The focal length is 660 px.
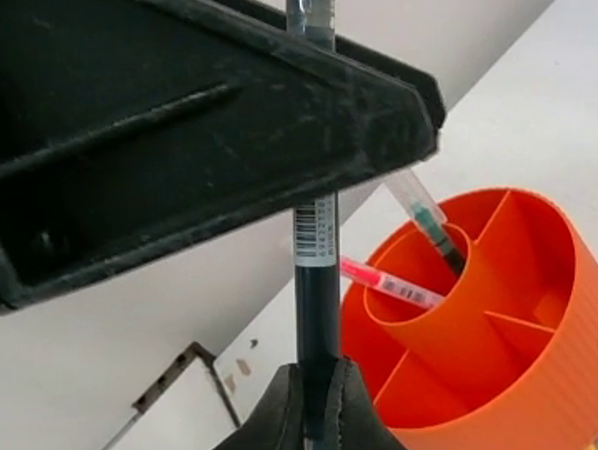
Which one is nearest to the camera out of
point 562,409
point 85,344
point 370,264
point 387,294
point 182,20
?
point 182,20

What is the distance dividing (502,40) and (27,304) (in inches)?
24.40

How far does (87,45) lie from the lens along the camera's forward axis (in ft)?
0.411

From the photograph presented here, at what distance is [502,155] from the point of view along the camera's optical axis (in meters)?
0.529

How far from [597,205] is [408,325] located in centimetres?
20.2

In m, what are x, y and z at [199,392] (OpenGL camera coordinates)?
(-0.092, -0.155, -0.602)

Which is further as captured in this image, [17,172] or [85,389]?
[85,389]

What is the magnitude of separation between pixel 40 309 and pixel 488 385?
0.427 meters

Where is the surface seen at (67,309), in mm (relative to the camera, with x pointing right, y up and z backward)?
(-209, -77, -607)

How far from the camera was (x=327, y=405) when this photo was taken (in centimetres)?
11.2

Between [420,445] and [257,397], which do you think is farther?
[257,397]

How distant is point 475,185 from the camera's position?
0.527 meters

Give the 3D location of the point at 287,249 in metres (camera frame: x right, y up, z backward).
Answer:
(-0.011, -0.025, -0.658)

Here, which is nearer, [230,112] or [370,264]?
[230,112]

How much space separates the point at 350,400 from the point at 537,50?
551 millimetres

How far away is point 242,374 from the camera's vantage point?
582mm

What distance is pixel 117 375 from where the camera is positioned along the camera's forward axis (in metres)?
0.645

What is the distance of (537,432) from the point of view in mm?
283

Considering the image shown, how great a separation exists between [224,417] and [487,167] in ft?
0.992

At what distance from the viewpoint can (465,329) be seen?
30.3 cm

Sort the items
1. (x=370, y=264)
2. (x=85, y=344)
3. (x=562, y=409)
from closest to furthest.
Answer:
(x=562, y=409) → (x=370, y=264) → (x=85, y=344)

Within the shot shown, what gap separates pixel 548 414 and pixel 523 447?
2.2 centimetres

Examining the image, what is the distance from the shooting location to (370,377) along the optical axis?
1.172 feet
